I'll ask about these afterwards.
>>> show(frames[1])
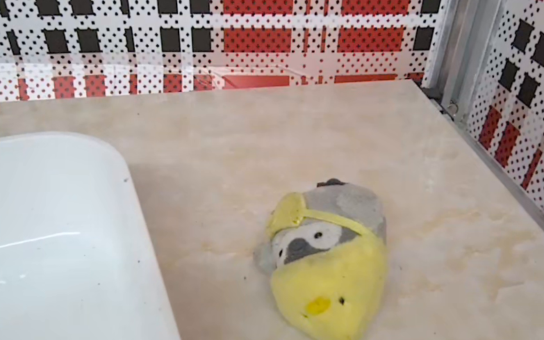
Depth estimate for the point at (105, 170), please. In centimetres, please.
25.3 cm
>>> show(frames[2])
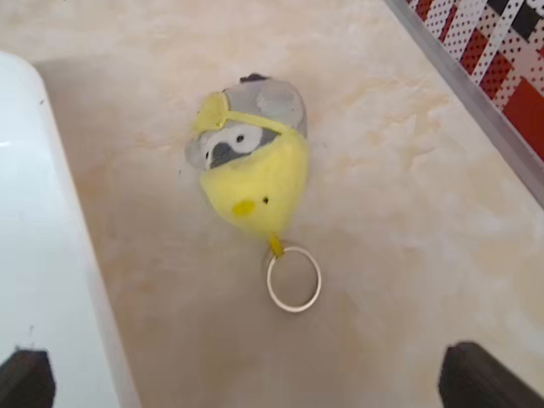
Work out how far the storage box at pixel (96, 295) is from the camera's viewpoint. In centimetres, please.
15.1 cm
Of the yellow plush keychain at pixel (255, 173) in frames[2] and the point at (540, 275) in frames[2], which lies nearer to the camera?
the yellow plush keychain at pixel (255, 173) in frames[2]
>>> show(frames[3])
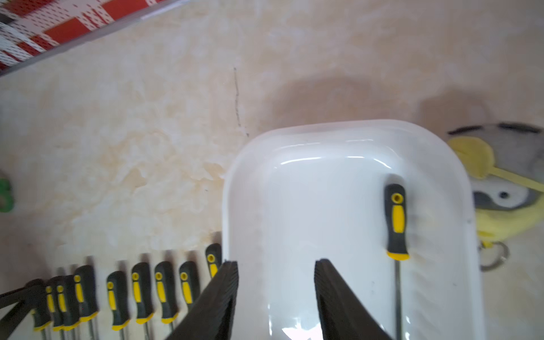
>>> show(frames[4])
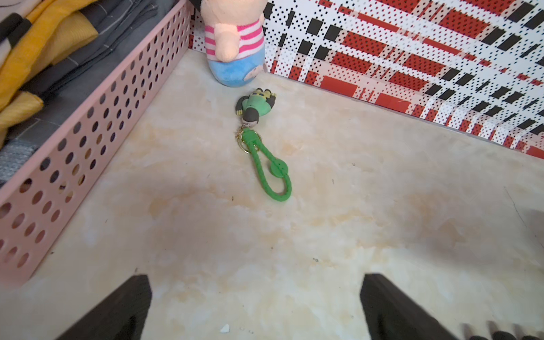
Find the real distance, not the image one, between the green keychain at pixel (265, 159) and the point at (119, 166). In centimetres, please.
15.5 cm
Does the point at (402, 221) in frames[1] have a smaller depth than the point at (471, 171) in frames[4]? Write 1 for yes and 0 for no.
1
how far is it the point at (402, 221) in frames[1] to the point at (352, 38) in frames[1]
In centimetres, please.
23.4 cm
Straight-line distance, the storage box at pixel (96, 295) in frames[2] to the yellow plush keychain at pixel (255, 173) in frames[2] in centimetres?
8.7 cm
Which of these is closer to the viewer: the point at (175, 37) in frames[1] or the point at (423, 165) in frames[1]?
the point at (423, 165) in frames[1]
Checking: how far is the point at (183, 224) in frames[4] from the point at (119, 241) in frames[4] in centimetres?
5.2 cm
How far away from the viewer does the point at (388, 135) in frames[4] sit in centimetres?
38.4 cm
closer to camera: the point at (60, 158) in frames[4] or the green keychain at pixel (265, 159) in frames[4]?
the point at (60, 158) in frames[4]
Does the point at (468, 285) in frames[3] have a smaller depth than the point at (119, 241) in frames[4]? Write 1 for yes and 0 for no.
1
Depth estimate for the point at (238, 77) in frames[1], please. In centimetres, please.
50.1 cm
